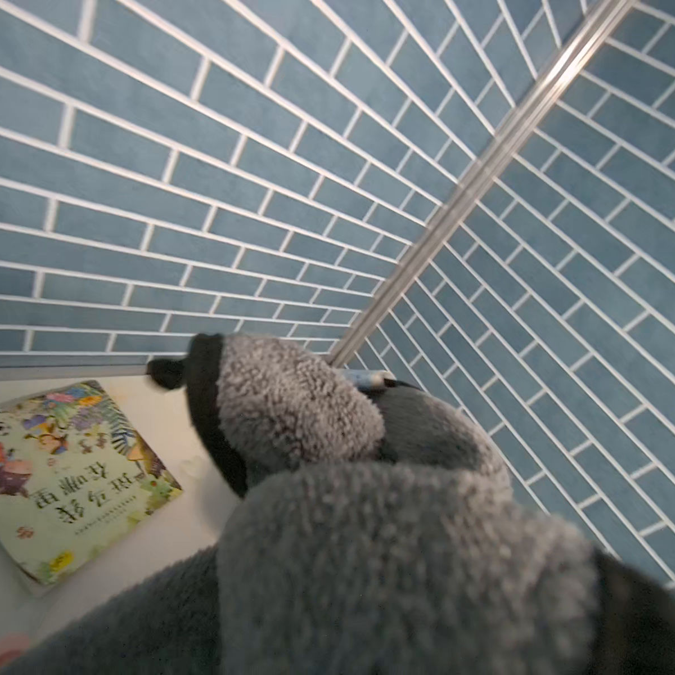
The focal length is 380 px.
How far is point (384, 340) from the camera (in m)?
0.81
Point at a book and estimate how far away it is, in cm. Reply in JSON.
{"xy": [62, 479], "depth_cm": 40.2}
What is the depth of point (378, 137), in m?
0.50
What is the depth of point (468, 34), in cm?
45.6
